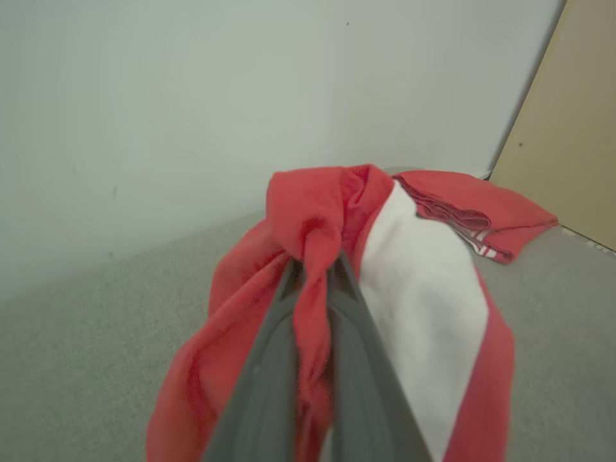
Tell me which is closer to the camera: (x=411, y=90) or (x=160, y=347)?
(x=160, y=347)

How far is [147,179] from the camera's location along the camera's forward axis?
1.426 feet

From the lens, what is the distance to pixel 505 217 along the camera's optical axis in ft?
1.29

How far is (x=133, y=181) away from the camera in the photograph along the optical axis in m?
0.42

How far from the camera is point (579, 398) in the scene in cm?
22.4

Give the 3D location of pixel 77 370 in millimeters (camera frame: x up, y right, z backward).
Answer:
(-87, -143, -186)

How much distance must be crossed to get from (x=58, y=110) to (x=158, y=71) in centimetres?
11.9

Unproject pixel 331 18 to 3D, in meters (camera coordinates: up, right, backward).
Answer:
(0.339, 0.038, -0.501)

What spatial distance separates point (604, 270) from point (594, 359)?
0.634 feet

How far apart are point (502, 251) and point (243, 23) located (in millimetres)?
438

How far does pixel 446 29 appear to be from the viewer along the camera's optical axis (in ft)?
2.25

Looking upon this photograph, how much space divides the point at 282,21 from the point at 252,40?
0.06 m

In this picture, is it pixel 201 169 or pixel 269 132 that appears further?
pixel 269 132

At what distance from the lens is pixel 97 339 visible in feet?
0.68

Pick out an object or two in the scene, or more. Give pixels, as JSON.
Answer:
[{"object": "red cloth", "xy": [313, 243]}]

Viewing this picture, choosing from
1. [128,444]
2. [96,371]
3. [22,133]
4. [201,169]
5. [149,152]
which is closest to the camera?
[128,444]

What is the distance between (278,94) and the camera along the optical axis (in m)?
0.50

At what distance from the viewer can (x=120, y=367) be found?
0.19m
